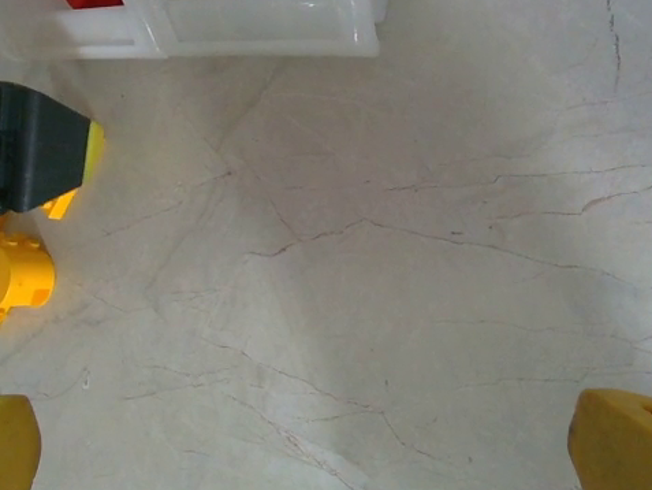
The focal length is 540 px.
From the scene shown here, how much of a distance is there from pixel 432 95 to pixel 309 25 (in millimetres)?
63

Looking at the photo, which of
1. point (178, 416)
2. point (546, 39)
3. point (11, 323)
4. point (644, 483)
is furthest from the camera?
point (11, 323)

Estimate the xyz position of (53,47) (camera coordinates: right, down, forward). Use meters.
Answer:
(-0.165, -0.119, 0.309)

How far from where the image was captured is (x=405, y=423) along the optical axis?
237 millimetres

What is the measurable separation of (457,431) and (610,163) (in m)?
0.12

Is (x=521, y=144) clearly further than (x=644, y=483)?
Yes

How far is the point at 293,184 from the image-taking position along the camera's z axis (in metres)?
0.27

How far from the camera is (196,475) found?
0.932 feet

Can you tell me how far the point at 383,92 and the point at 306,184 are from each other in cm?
5.7

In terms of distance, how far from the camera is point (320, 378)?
256mm

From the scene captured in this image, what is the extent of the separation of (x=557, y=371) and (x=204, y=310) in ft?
0.57

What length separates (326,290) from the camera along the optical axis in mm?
258

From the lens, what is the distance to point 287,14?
228 millimetres

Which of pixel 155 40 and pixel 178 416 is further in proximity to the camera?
pixel 178 416

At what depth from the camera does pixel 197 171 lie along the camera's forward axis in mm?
297

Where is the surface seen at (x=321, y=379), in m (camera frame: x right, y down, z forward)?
(-0.002, 0.063, 0.256)

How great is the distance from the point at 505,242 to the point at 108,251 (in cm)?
23.0

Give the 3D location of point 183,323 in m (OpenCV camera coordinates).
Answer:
(-0.079, 0.043, 0.295)

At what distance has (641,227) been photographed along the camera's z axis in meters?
0.20

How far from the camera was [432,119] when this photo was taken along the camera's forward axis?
24.0cm

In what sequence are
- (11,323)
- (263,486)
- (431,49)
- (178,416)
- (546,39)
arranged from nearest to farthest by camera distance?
(546,39), (431,49), (263,486), (178,416), (11,323)

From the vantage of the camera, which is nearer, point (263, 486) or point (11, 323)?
point (263, 486)

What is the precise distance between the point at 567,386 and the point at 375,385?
0.08 m
